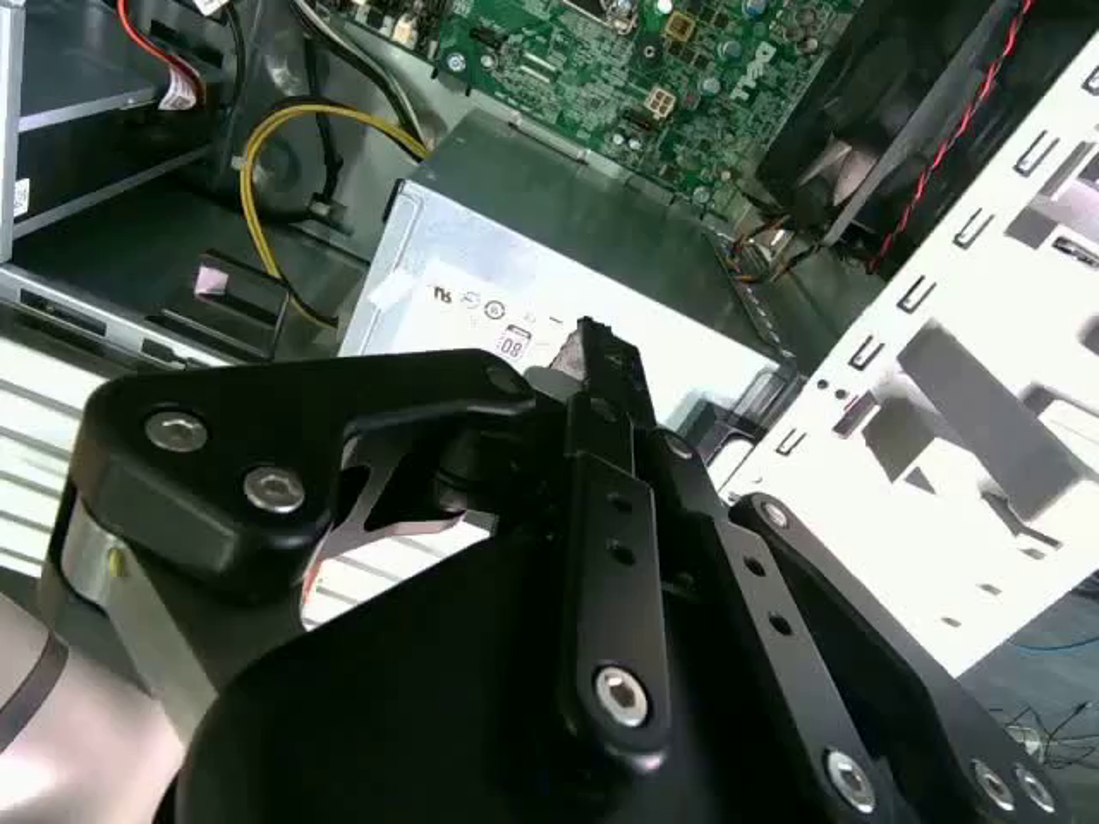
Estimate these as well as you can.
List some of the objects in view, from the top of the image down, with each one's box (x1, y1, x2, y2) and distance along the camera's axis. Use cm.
green motherboard: [431, 0, 862, 216], 30.9 cm
black computer fan: [757, 0, 1099, 276], 18.5 cm
yellow cable: [240, 103, 428, 328], 27.8 cm

